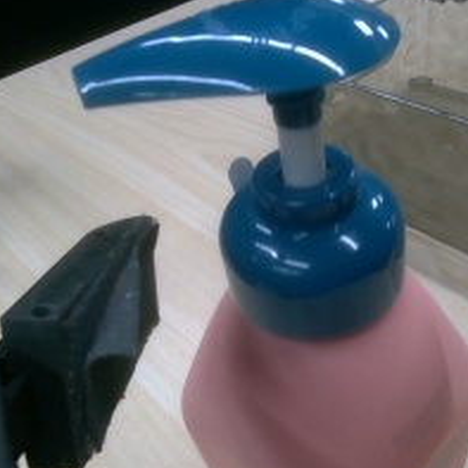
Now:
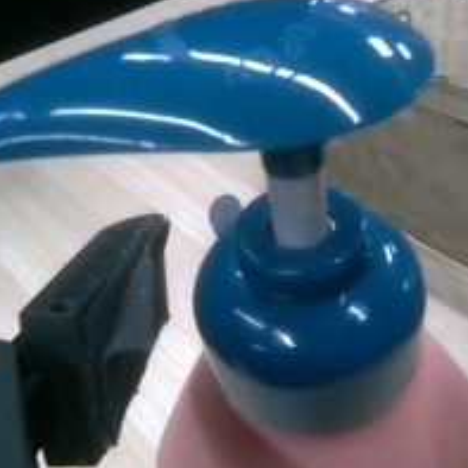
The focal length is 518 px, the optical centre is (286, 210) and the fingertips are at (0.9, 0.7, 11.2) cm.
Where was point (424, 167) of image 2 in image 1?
[410, 158]
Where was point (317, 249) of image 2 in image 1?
[317, 187]
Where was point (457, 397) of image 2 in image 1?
[438, 326]
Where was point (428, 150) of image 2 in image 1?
[415, 142]
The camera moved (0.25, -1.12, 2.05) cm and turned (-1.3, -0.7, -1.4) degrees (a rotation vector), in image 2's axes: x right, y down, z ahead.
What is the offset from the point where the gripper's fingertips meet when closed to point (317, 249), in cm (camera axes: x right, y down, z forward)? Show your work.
Same point in image 1: (317, 187)
Lens distortion: small
Corrected for the turn = (317, 187) rotated by (1.3, 0.7, 1.4) degrees = (324, 176)
Shift in y = 176 - 249 = -73 px
Pixels from centre = 176 - 210 = -34 px
Depth = (focal length * move down - pixels from centre * move ahead) / shift = (518 * (-1.12) - (-34) * 2.05) / (-73) = (-580.16 - (-69.7)) / (-73) = -510.46 / (-73) = 7.0 cm
Right of the camera = (x - centre x) * depth / focal length = (317 - 286) * 7.0 / 518 = 0.4 cm
Down from the camera = (y - centre y) * depth / focal length = (249 - 210) * 7.0 / 518 = 0.5 cm
From the fingertips = (right, down, depth) - fingertips = (0.4, 0.5, 7.0) - (0.9, 0.7, 11.2) = (-0.5, -0.2, -4.2) cm
If I closed now, would that point be between the fingertips? maybe
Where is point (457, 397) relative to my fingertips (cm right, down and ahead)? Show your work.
Same point in image 1: (438, 326)
Lens distortion: small
Corrected for the turn = (438, 326) rotated by (1.3, 0.7, 1.4) degrees = (441, 318)
Shift in y = 318 - 397 = -79 px
Pixels from centre = 318 - 210 = 108 px
Depth = (focal length * move down - pixels from centre * move ahead) / shift = (518 * (-1.12) - 108 * 2.05) / (-79) = (-580.16 - 221.4) / (-79) = -801.56 / (-79) = 10.1 cm
Right of the camera = (x - centre x) * depth / focal length = (457 - 286) * 10.1 / 518 = 3.3 cm
Down from the camera = (y - centre y) * depth / focal length = (397 - 210) * 10.1 / 518 = 3.6 cm
From the fingertips = (right, down, depth) - fingertips = (3.3, 3.6, 10.1) - (0.9, 0.7, 11.2) = (2.4, 2.9, -1.1) cm
If I closed now, would that point be between the fingertips? no
